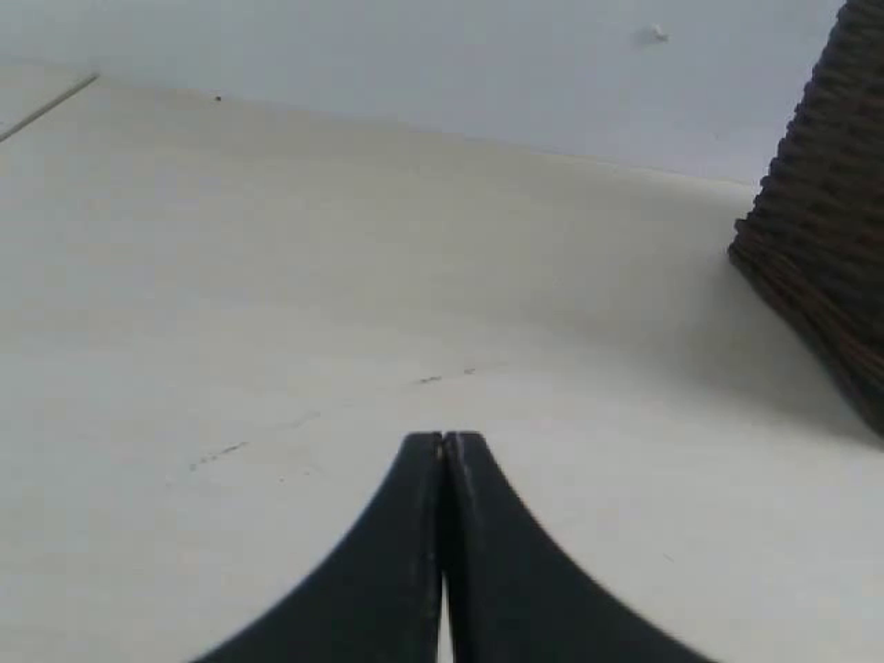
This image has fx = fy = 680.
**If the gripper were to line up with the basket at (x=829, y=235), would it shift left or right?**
Relative to the end effector, the basket at (x=829, y=235) falls on the right.

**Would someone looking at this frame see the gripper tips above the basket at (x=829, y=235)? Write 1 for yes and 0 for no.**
0.

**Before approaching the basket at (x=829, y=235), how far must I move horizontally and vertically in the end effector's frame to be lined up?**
Aligning the claw with the basket at (x=829, y=235) in the gripper's frame takes 0.257 m right and 0.047 m down.

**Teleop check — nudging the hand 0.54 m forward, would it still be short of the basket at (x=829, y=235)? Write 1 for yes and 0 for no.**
0

